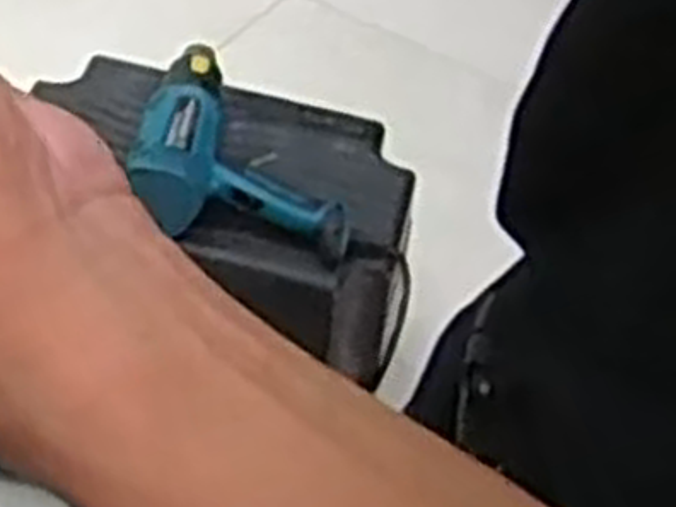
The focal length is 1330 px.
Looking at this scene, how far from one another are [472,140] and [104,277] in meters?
1.747

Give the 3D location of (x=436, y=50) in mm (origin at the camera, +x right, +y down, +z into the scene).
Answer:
(145, -309, 2057)

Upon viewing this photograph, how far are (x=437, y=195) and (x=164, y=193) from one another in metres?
0.730

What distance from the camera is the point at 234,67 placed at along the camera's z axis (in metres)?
2.012

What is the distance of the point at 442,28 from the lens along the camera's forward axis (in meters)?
2.097

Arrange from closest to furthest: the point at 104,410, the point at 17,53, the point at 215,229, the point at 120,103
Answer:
the point at 104,410 < the point at 215,229 < the point at 120,103 < the point at 17,53

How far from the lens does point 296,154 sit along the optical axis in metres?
1.280

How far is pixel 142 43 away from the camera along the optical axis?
78.12 inches

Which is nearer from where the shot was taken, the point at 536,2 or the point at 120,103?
the point at 120,103

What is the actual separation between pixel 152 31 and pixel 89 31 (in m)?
0.101

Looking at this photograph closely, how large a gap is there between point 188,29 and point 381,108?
31.9 cm

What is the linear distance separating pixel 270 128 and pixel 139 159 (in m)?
0.199

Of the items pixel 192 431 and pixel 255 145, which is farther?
pixel 255 145

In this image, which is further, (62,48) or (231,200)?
(62,48)

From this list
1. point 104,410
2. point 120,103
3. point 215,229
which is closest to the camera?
point 104,410

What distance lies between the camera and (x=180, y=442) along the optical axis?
0.611 feet

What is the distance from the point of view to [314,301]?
1.173 metres

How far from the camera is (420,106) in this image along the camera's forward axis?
1967 mm

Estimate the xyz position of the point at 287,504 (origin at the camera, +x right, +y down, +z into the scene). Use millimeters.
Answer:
(-8, 37, 198)

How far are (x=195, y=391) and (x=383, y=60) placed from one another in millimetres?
1864

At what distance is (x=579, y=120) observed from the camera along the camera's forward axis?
1.179ft

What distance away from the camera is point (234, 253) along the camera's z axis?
1170mm

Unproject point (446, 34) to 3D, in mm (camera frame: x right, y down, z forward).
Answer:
(163, -336, 2084)
